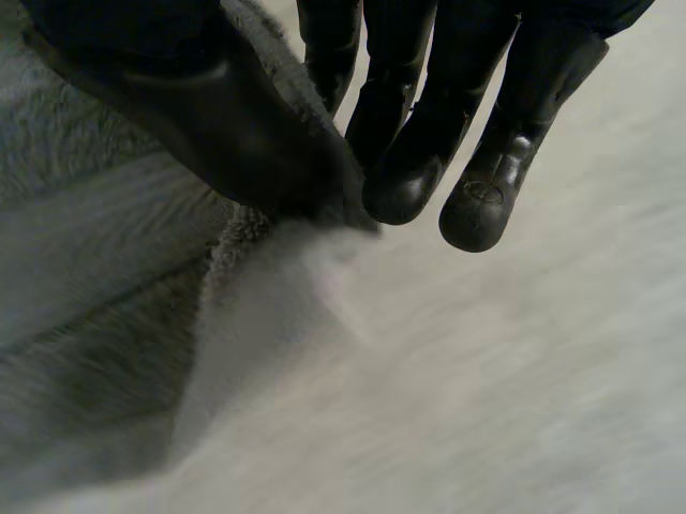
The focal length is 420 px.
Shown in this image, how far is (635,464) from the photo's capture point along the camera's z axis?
53.3 cm

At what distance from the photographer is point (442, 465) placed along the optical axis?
1.676 feet

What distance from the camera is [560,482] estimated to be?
524 mm

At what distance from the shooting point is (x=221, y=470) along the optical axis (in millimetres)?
485

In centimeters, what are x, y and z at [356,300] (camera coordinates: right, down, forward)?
(2.1, 5.7, 51.1)

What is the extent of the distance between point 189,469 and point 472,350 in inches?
14.30

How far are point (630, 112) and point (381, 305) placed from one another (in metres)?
0.433

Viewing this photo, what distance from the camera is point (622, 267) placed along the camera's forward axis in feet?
1.809

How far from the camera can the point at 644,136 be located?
1.864 feet

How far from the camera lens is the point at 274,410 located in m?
0.495

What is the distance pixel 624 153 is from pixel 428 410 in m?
0.430

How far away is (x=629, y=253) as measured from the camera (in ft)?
1.817

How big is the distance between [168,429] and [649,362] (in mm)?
606

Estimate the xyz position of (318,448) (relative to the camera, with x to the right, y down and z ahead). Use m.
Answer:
(-0.024, 0.230, 0.497)

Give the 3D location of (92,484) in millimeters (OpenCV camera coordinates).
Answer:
(-277, 260, 471)

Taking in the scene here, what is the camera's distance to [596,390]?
536mm

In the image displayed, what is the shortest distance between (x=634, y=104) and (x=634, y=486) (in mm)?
502

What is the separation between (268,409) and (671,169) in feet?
2.019
